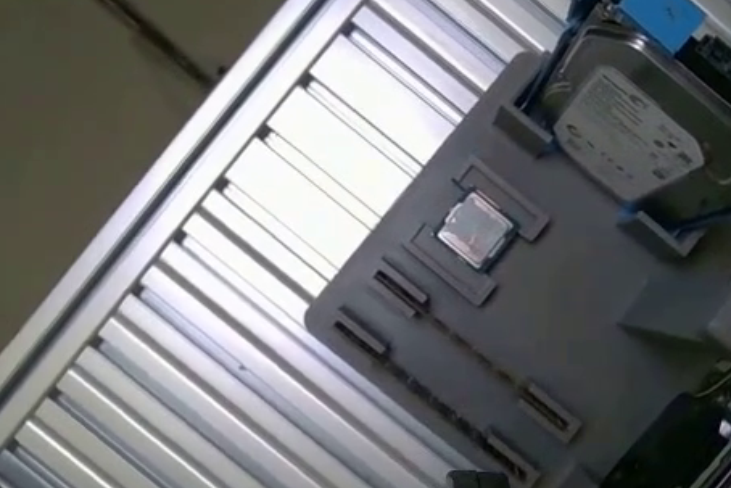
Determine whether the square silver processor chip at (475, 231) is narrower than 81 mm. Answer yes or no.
Yes.

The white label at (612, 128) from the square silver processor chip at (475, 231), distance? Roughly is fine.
~96 mm.

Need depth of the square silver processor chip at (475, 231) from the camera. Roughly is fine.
~355 mm.

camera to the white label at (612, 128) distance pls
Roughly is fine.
~290 mm.

